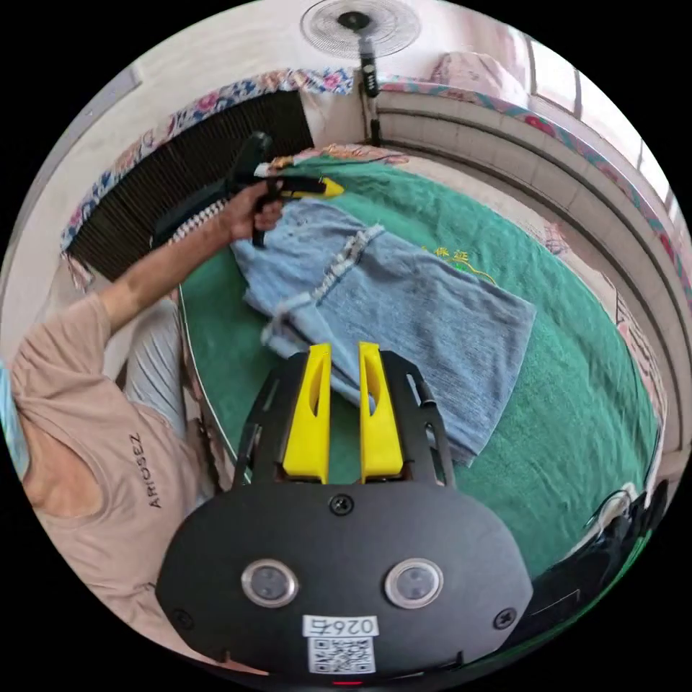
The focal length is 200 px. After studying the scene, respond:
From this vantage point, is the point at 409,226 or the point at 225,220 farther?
the point at 409,226

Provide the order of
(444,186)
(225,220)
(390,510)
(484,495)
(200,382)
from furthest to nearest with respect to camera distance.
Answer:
(444,186) > (200,382) > (225,220) > (484,495) > (390,510)

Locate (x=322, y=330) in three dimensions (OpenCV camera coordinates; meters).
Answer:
(-0.036, -0.031, 0.290)

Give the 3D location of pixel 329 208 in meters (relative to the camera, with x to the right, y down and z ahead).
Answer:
(-0.042, -0.335, 0.405)

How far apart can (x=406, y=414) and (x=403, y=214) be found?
20.27 inches

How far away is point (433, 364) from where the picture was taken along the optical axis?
26.0 cm

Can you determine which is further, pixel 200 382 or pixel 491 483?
pixel 200 382

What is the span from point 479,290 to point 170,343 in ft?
2.145

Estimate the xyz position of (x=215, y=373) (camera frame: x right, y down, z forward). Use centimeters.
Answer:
(-24.2, 3.8, 32.3)

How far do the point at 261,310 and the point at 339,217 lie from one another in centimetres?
26.6

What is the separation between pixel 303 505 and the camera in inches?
1.73

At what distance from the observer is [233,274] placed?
1.337 feet

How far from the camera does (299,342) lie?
284 millimetres

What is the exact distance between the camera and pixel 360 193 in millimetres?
489

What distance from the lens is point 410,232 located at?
39.2 cm

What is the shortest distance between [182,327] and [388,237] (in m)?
0.502

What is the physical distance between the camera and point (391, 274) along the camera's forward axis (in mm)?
302

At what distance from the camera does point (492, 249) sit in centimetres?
33.1

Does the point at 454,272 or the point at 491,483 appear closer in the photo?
the point at 491,483

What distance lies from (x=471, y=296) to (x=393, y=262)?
139 millimetres

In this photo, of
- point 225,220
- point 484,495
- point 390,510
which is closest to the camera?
point 390,510

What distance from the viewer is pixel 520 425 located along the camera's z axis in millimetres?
217

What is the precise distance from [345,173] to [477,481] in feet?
2.827
